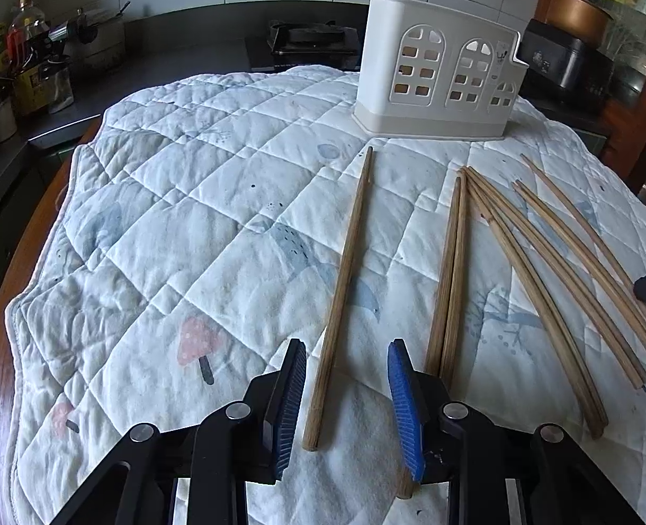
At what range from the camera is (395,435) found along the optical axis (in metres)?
0.127

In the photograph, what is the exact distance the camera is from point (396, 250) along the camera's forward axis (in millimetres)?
203

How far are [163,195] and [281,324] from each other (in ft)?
0.490

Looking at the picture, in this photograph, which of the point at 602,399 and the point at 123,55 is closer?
the point at 602,399

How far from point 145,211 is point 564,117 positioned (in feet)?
3.232

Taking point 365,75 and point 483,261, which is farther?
point 365,75

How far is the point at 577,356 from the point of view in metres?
0.146

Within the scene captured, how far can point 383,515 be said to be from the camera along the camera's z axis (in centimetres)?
10.2

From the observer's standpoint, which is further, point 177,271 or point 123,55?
point 123,55

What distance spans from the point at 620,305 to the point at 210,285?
0.982 feet

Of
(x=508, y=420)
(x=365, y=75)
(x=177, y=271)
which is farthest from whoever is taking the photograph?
(x=365, y=75)

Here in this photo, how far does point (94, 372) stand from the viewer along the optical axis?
0.441 feet

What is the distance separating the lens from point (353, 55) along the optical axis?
2.144 ft

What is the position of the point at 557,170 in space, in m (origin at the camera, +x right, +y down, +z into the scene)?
(0.289, -0.117, 0.318)

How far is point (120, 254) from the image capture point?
0.621 feet

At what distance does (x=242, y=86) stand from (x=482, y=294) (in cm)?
40.5

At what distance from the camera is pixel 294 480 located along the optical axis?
0.112 m

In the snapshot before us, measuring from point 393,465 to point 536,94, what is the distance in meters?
1.018

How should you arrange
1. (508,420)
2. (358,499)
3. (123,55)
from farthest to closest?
(123,55), (508,420), (358,499)

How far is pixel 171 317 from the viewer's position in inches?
6.37

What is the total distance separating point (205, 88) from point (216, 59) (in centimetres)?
31.4

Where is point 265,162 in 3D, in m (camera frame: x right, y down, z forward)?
(-0.049, -0.084, 0.263)

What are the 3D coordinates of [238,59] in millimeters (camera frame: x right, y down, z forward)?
(-191, -438, 594)
